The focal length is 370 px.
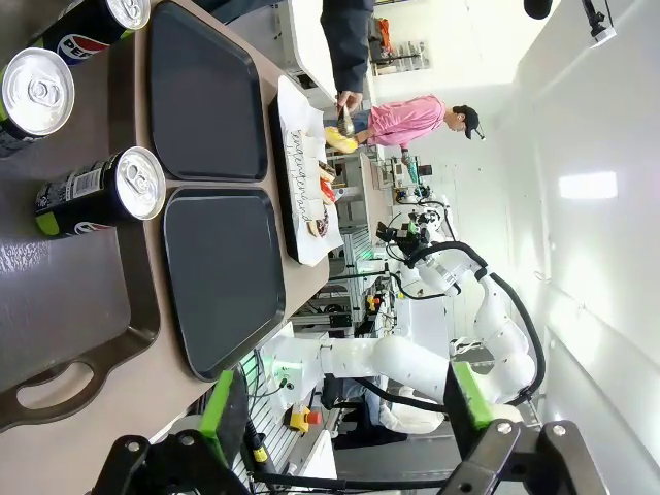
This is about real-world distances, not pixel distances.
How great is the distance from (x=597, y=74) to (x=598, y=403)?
9.846 ft

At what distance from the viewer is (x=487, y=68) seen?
4.351 meters

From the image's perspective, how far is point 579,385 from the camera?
2974 millimetres

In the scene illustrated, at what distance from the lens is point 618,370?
7.799ft

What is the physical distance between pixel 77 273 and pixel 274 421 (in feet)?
2.805

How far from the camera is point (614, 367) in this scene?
2445 mm

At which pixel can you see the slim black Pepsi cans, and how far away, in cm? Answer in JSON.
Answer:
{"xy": [99, 195], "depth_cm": 20.8}

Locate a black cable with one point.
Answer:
[517, 300]

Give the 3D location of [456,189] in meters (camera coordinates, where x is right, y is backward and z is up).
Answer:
(1.593, -4.732, 1.031)

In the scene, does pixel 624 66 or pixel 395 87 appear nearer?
pixel 624 66

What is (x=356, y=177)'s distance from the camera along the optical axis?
9.703 feet

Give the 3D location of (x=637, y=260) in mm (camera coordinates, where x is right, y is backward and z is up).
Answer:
(2342, -2236, 47)

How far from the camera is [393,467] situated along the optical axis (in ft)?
11.271

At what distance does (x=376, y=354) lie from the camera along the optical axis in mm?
1004

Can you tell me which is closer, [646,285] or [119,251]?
[119,251]

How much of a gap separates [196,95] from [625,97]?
330.3cm

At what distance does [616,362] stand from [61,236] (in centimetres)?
345.6

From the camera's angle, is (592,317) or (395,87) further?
(395,87)

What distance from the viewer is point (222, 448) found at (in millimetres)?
94
